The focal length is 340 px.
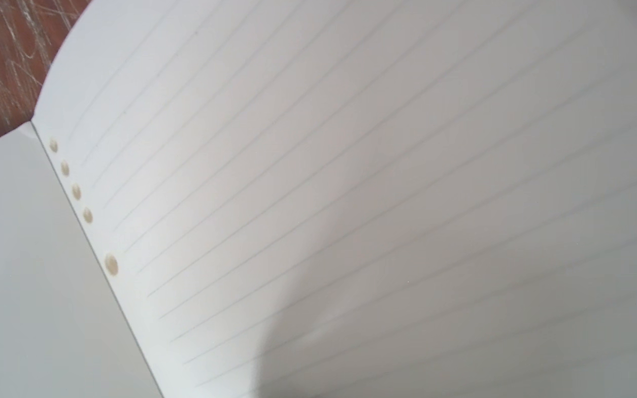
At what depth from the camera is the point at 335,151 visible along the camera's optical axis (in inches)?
3.41

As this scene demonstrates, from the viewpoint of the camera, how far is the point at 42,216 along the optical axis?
12.8 centimetres

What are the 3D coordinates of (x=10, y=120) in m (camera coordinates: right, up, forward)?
(-0.130, 0.031, 0.134)

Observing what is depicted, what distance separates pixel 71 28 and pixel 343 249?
0.12 meters

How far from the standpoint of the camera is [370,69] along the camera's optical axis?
0.272 feet

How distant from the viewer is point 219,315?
0.10 metres

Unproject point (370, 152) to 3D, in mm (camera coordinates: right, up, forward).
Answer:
(12, 10, 84)

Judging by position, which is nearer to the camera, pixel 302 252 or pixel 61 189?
pixel 302 252

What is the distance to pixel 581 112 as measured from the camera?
0.07 m

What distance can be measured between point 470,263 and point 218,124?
2.85 inches

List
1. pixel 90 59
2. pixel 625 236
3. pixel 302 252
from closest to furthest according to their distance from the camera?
1. pixel 625 236
2. pixel 302 252
3. pixel 90 59

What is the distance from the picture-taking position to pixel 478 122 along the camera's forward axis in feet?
0.25

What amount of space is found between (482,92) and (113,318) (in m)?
0.14

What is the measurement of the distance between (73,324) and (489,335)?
0.14 meters

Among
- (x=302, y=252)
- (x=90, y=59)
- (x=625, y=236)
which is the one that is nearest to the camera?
(x=625, y=236)

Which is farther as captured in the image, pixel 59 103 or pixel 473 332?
pixel 59 103

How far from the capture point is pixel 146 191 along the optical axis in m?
0.11

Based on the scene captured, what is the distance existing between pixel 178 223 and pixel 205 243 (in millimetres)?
12

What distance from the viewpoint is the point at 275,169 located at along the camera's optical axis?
9.2 cm

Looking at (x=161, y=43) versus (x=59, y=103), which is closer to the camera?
(x=161, y=43)

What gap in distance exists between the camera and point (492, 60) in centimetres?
7.5

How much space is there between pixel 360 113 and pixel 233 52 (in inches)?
1.51

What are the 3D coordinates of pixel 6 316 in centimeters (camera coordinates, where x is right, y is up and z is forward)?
(-13.4, -4.7, 12.9)
